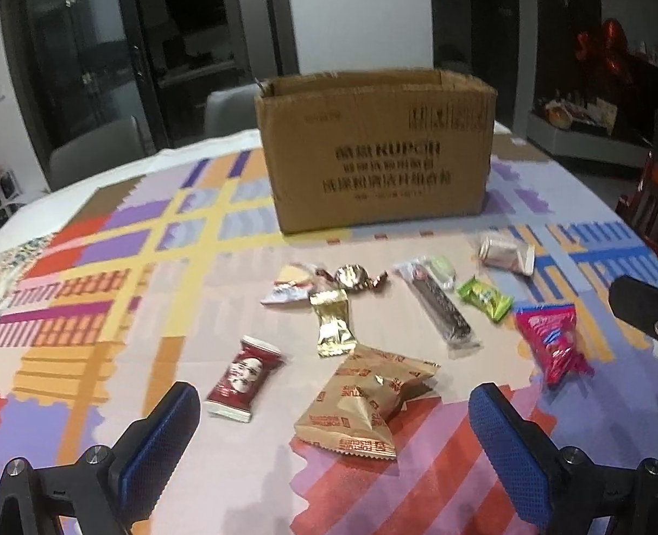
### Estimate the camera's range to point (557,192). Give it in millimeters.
Somewhere near 402 millimeters.

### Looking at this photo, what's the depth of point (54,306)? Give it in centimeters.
Roughly 32.6 centimeters from the viewpoint.

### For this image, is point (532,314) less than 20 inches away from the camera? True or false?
true

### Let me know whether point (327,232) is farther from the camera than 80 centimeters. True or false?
false

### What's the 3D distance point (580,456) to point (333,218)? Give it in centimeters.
About 31.8 centimeters apart.

